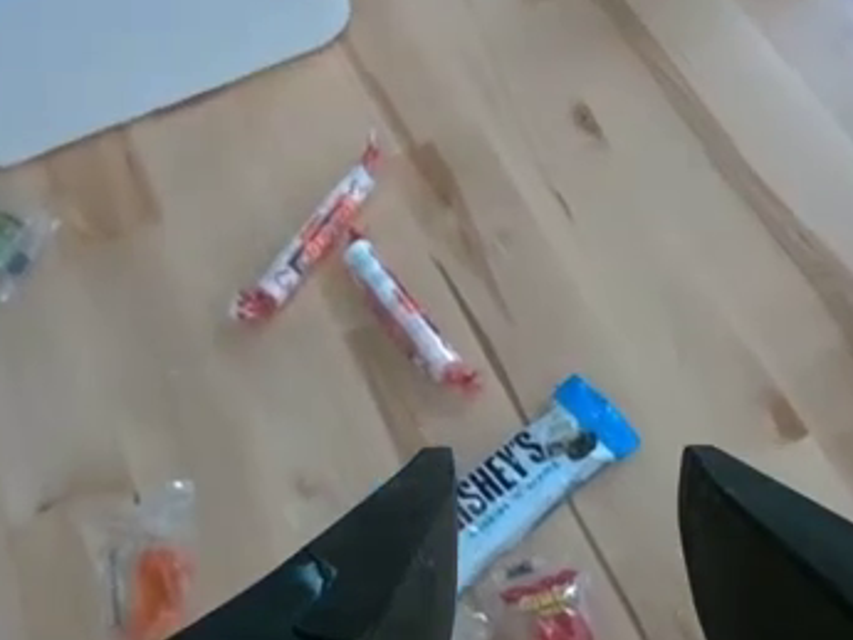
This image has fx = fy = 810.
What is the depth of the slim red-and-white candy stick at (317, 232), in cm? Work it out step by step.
Physical size ≈ 8.2 cm
Opposite edges: (243, 319), (377, 163)
Apparent size = sqrt((377 - 243)^2 + (319 - 163)^2) = 206 px
Distance from the camera = focal length * physical size / apparent size = 810 * 8.2 / 206 = 32.2 cm
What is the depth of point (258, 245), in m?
0.315
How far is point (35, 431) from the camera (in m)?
0.287
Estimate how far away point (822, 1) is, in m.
0.356
